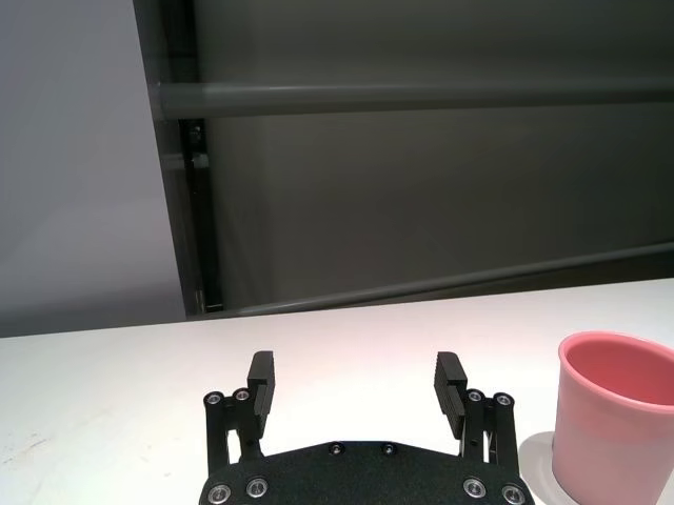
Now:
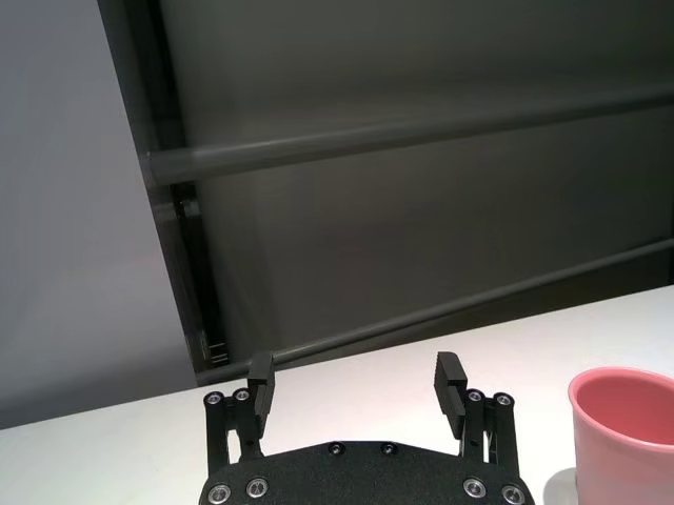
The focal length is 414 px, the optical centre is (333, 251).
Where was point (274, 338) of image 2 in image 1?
[270, 291]
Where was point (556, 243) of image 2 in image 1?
[564, 228]
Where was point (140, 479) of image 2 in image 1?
[125, 398]
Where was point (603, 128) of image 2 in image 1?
[630, 115]
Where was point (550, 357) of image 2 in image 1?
[544, 328]
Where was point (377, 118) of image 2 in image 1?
[398, 78]
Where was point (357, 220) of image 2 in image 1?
[366, 182]
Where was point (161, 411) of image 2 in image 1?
[151, 340]
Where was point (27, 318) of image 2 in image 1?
[25, 235]
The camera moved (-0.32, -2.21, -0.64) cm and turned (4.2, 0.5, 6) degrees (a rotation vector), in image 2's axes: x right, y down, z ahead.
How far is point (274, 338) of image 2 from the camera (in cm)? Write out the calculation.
Match in image 1: (270, 291)
Lens distortion: small
Corrected for the turn = (270, 291) rotated by (-4.2, -0.5, -6) degrees = (272, 329)
Shift in y = 329 - 338 = -9 px, too small to triangulate
Depth ≈ 90.9 cm
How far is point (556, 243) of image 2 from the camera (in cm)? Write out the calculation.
Match in image 1: (564, 228)
Lens distortion: small
Corrected for the turn = (564, 228) rotated by (-4.2, -0.5, -6) degrees = (556, 235)
Shift in y = 235 - 243 = -8 px, too small to triangulate
Depth ≈ 110.4 cm
